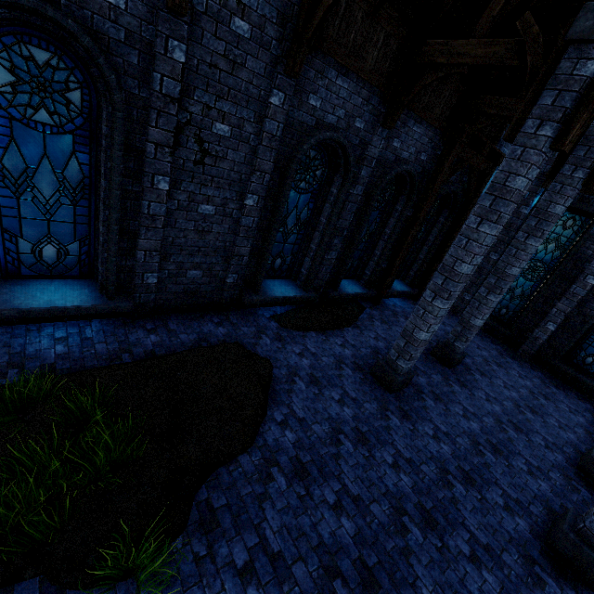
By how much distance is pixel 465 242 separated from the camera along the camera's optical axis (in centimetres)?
565

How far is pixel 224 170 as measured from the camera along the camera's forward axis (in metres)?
5.82

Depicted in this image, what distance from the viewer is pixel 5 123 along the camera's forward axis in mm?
4184

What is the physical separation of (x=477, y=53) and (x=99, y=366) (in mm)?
8940

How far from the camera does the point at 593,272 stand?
32.4ft

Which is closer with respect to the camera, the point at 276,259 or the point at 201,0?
the point at 201,0

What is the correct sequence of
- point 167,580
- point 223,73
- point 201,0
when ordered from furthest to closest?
point 223,73 > point 201,0 > point 167,580

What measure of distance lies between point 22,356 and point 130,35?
5087 mm

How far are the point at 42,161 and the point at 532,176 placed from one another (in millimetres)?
7971

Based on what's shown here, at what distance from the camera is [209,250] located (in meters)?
6.59

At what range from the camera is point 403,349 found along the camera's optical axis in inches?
265

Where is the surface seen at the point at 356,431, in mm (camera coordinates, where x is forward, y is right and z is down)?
(5680, 1145, 2565)

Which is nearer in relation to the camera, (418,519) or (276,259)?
(418,519)

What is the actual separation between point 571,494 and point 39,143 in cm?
1152

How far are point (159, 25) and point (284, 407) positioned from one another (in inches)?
248

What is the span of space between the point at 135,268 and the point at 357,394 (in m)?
5.35

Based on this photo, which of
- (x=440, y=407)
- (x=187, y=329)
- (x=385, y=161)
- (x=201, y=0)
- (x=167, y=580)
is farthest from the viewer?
(x=385, y=161)

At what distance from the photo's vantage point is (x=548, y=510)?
18.1 feet

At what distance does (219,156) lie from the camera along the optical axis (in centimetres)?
564

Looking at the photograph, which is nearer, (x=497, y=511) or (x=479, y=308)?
(x=497, y=511)

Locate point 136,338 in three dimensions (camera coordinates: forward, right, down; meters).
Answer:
(5.93, -3.19, 0.82)

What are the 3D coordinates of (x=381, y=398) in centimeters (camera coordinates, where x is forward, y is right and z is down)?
(675, 193, 231)

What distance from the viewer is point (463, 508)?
16.3ft
